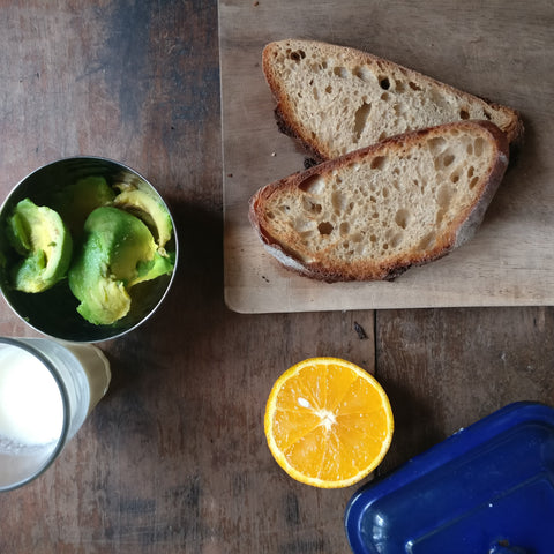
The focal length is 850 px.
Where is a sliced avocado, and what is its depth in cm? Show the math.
Pixel: (110, 263)
Opposite edges: (94, 323), (124, 211)
Size in the image = sqrt((124 - 94)^2 + (323 - 211)^2) = 116 px
True size: about 6.2 cm
Distance from the camera = focal length * true size / size in the image = 850 * 6.2 / 116 = 45.4 cm
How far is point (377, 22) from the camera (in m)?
0.50
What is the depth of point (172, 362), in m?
0.52
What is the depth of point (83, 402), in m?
0.48
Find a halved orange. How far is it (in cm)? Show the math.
Pixel: (328, 423)
Opposite edges: (296, 365), (360, 479)
Size in the image = sqrt((360 - 296)^2 + (479 - 365)^2) = 131 px
True size: about 7.6 cm
Distance from the camera = focal length * true size / size in the image = 850 * 7.6 / 131 = 49.3 cm
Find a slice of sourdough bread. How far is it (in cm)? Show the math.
Pixel: (361, 97)
Opposite edges: (267, 81), (521, 122)
Size in the image = sqrt((521 - 267)^2 + (122 - 81)^2) = 257 px
True size: about 15.1 cm
Distance from the camera = focal length * true size / size in the image = 850 * 15.1 / 257 = 49.9 cm
